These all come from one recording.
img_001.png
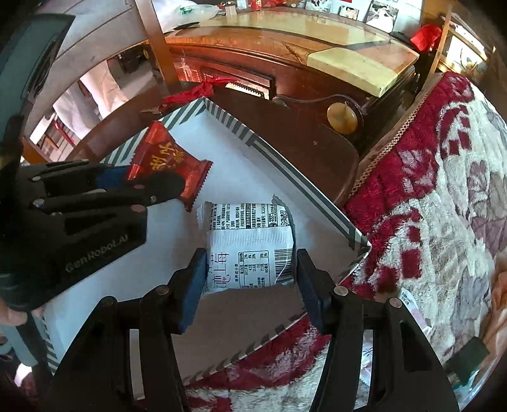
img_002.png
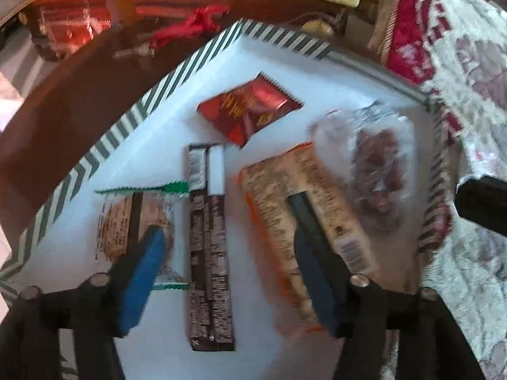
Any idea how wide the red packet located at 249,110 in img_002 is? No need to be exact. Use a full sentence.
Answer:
The real width of the red packet located at 249,110 in img_002 is roughly 37 mm.
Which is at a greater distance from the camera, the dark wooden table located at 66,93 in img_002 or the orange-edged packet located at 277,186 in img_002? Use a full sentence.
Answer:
Of the two, the dark wooden table located at 66,93 in img_002 and the orange-edged packet located at 277,186 in img_002, the farther is the dark wooden table.
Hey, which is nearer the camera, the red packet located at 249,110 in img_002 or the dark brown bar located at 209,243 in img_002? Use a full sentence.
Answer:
When the red packet located at 249,110 in img_002 and the dark brown bar located at 209,243 in img_002 are compared by distance to the camera, the closer is the dark brown bar.
